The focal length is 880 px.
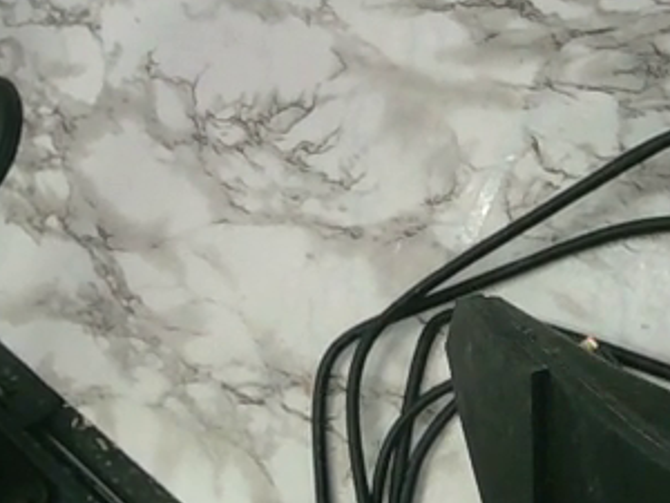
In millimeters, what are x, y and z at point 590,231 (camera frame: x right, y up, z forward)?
(109, 9, 387)

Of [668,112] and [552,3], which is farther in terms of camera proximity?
[552,3]

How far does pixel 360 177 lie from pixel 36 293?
25.2cm

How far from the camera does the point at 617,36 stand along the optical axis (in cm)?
39.9

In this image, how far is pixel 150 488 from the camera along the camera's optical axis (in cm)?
48.9

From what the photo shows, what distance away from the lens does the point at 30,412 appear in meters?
0.552

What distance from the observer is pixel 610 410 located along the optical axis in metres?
0.095

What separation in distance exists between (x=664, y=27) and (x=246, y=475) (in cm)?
29.0

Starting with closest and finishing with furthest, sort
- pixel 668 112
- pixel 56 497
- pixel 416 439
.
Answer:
pixel 668 112, pixel 416 439, pixel 56 497

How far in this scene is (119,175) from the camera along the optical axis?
556 millimetres

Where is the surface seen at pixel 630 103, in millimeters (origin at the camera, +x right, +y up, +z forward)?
(128, 64, 390)

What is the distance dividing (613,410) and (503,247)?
317mm

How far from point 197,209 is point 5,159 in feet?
0.648

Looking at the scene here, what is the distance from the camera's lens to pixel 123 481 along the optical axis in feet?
1.638

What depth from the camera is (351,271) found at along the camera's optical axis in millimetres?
447

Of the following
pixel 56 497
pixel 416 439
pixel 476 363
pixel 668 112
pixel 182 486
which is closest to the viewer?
pixel 476 363

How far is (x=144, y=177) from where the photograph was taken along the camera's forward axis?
0.544 meters

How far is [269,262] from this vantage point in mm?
476

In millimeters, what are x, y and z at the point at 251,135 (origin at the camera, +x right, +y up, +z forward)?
(-49, 67, 503)

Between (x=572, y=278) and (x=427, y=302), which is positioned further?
(x=427, y=302)

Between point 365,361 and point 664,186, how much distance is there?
15.1 centimetres

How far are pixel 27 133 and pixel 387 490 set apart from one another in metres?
0.380

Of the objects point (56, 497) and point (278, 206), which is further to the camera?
point (56, 497)
